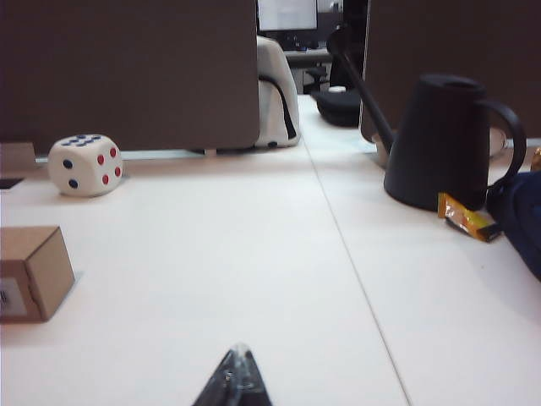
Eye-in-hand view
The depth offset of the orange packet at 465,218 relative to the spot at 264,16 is -2565 millimeters.
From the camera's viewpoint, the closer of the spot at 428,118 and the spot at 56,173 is the spot at 428,118.
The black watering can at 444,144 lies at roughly 505 millimeters from the camera.
